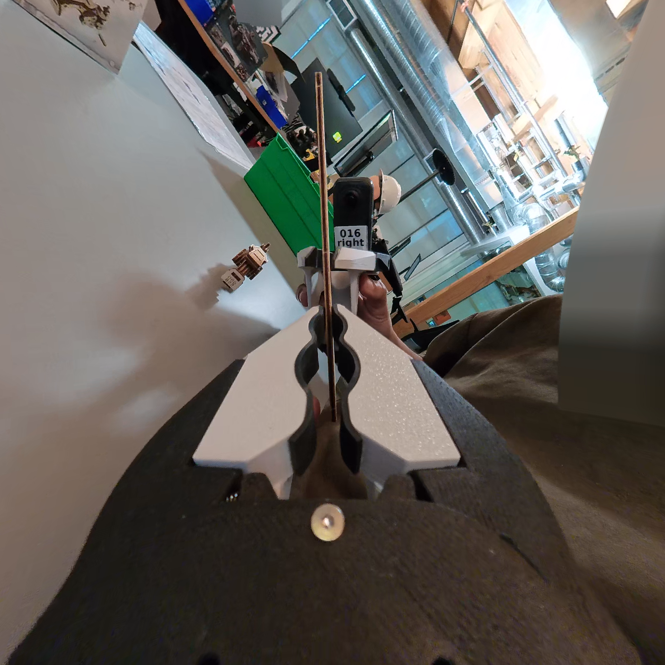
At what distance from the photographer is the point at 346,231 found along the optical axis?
32.5cm

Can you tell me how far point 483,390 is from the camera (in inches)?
11.25

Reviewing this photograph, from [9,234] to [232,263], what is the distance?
18.2 cm

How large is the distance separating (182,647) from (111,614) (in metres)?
0.012

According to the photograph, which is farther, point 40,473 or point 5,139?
point 5,139

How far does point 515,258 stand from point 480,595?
3175mm

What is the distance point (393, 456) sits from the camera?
6.5 centimetres

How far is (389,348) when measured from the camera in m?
0.101

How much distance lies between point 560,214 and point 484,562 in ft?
14.192

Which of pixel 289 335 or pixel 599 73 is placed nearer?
pixel 289 335

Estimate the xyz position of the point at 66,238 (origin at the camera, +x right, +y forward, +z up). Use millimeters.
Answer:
(-147, 154, 52)

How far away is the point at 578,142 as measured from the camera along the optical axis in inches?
91.28

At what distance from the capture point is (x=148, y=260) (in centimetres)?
19.9

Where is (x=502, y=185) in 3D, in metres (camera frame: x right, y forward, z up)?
(2.417, 3.977, 2.101)

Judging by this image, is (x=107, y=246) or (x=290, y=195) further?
(x=290, y=195)

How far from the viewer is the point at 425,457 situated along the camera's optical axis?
0.214 feet

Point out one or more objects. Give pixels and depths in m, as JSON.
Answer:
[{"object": "thin laser-cut wooden sheet", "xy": [321, 162], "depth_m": 0.139}, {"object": "green bin", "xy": [287, 194], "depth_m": 0.517}]

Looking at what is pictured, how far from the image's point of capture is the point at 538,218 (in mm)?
3329
